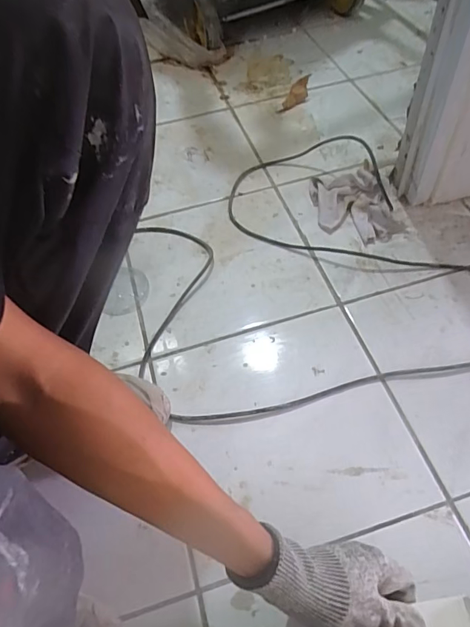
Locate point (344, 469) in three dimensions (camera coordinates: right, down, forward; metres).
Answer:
(0.133, 0.190, 0.536)

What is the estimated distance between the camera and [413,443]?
1.820 feet

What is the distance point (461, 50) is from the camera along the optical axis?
613 millimetres

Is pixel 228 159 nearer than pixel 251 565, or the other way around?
pixel 251 565

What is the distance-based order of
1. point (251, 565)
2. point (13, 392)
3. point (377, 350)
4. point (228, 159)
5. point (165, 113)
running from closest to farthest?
1. point (13, 392)
2. point (251, 565)
3. point (377, 350)
4. point (228, 159)
5. point (165, 113)

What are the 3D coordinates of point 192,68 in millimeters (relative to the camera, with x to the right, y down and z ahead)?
(-109, -622, 1118)

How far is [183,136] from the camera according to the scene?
3.107ft

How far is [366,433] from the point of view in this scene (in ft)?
1.841

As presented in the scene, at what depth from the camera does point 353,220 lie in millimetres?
778

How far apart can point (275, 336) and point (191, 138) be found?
1.705 feet

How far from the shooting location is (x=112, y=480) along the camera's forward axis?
33.4 cm

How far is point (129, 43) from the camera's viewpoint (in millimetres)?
262

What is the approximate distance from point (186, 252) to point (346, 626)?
566mm

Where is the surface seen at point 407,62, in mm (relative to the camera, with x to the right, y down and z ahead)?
(436, -636, 1113)

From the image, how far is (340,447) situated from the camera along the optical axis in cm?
55.2

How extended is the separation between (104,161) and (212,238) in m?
0.491

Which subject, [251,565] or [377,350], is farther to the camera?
[377,350]

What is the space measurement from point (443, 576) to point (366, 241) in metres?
0.494

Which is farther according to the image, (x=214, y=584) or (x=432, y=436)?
(x=432, y=436)

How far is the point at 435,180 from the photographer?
0.760 meters

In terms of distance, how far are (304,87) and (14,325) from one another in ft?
3.131

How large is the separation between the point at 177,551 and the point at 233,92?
97.2 centimetres

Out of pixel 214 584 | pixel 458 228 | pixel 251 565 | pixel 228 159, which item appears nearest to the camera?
pixel 251 565
